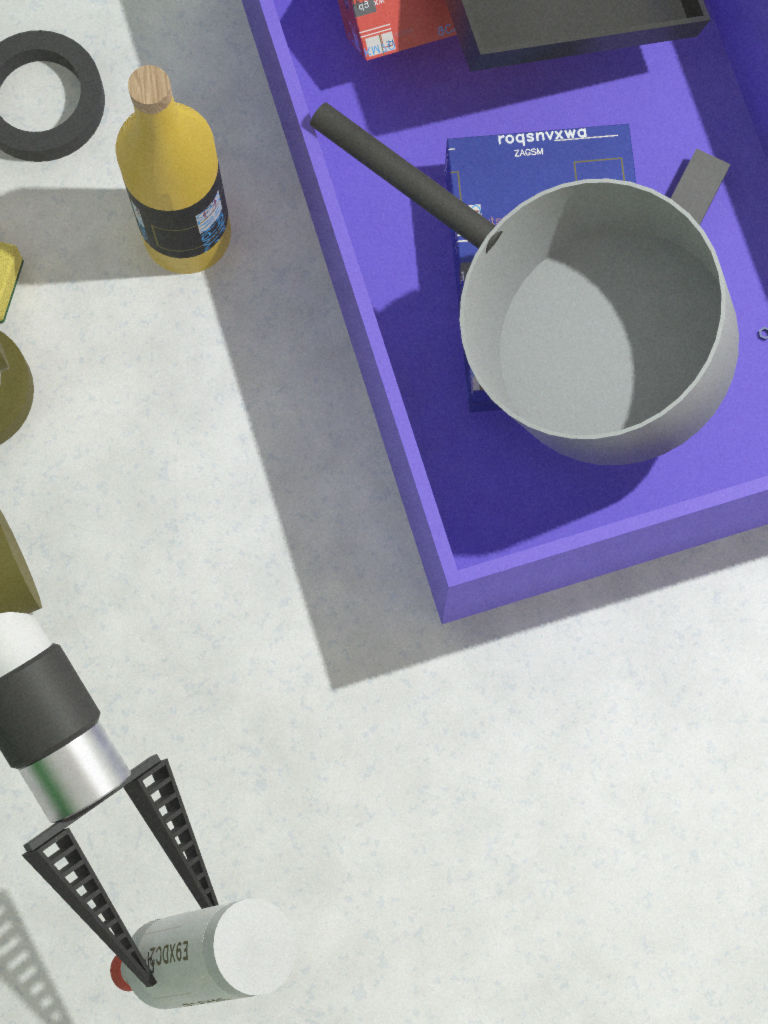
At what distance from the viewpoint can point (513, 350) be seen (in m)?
1.66

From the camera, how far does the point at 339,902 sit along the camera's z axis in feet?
5.38

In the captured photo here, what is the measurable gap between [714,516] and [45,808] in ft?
1.81

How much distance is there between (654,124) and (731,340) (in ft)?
1.00

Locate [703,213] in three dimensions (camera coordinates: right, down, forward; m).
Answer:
(0.270, -0.252, 1.736)

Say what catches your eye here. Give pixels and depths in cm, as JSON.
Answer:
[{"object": "bottle", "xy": [211, 955], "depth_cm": 135.5}]

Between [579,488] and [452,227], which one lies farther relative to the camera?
[579,488]

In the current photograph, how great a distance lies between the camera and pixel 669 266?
163.3cm

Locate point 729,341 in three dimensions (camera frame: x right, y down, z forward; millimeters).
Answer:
(260, -128, 1547)

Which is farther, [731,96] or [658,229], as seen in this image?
[731,96]

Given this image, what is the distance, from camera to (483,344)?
160.8 centimetres

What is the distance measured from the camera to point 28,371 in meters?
1.71

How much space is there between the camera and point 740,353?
1.74m

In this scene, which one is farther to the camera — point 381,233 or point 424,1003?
point 381,233

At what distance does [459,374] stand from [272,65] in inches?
11.72

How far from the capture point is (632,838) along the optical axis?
1.65m

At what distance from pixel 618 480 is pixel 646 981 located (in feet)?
1.33

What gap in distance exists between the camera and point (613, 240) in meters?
1.65
